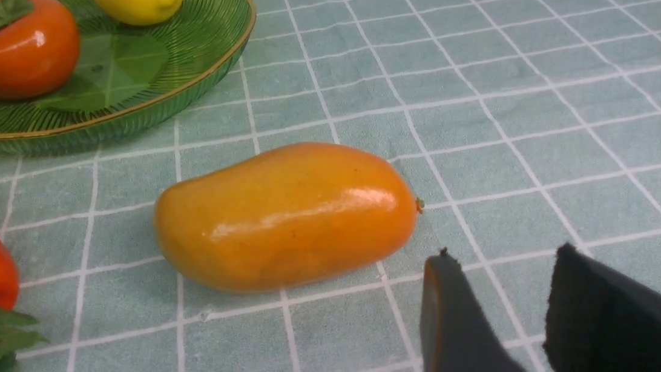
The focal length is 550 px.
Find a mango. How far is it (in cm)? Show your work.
Pixel: (272, 224)
Edge pixels: (163, 255), (405, 182)
Apparent size = √((405 - 163)² + (255 - 182)²) = 253 px
Real size ≈ 11.2 cm
Depth = focal length × real size / apparent size = 550 × 11.2 / 253 = 24.3 cm
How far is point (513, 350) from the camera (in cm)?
22.2
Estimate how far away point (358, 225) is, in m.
0.231
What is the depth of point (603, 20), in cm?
39.9
